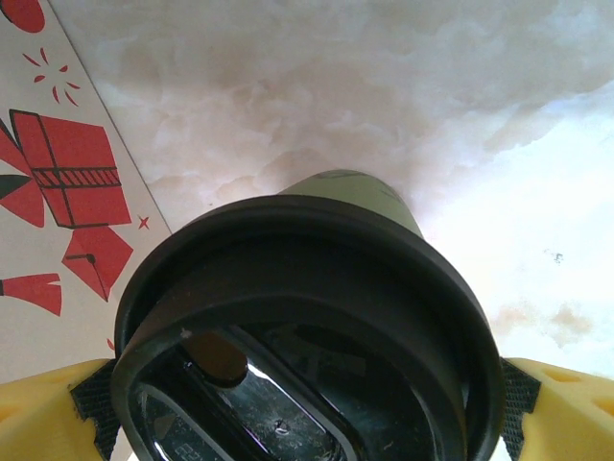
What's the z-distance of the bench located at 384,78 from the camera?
Along the camera's viewing axis, the bench located at 384,78 is 6.3 inches out.
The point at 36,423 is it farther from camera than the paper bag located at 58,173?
no
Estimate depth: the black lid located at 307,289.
The black lid located at 307,289 has a depth from the camera of 2.6 inches.
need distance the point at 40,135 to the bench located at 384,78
The estimated distance from the bench located at 384,78 to the point at 40,135 is 5.4 inches.
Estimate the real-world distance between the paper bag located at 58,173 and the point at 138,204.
The distance of the paper bag located at 58,173 from the point at 138,204 is about 1.7 inches.
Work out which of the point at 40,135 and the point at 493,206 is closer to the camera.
Between the point at 40,135 and the point at 493,206, the one closer to the camera is the point at 40,135.
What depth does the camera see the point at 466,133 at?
In camera coordinates, the point at 466,133 has a depth of 6.4 inches.
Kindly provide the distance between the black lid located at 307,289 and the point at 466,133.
The real-world distance between the black lid located at 307,289 and the point at 466,133 is approximately 5.1 inches.
